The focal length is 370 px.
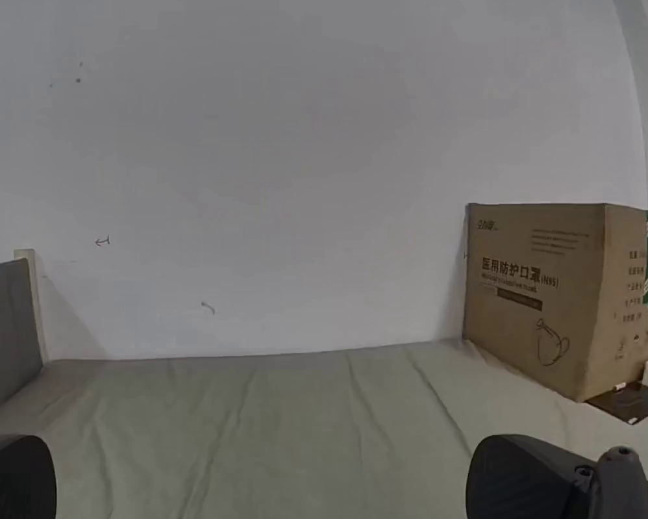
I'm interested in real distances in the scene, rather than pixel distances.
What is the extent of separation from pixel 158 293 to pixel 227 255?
0.250 metres

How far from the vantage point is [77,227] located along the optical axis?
0.968m

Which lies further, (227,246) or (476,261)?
(476,261)

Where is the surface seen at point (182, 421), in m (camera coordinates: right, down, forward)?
(-0.297, 0.354, 0.709)

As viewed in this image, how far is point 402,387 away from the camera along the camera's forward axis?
0.916m

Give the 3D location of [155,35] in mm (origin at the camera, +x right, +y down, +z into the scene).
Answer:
(-510, -731, 959)

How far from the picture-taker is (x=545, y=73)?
1.314 metres

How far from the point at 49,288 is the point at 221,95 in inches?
32.93

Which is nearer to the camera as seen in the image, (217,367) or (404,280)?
(217,367)

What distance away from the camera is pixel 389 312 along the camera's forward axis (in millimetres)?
1256

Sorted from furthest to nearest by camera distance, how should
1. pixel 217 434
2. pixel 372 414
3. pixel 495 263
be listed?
pixel 495 263 → pixel 372 414 → pixel 217 434

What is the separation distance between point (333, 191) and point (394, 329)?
1.695ft

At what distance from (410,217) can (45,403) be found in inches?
48.17

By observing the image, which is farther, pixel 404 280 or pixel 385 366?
pixel 404 280

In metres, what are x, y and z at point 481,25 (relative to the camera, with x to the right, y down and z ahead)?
(0.667, -0.924, 1.225)

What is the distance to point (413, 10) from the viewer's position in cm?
115.8

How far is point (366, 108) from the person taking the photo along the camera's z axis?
1157mm

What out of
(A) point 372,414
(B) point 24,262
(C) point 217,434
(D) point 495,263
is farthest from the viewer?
(D) point 495,263

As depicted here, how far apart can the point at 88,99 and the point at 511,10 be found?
1696mm

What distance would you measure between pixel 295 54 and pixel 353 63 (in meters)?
0.197

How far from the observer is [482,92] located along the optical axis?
125.2cm

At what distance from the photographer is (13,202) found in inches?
35.27

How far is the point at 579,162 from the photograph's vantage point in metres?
1.389
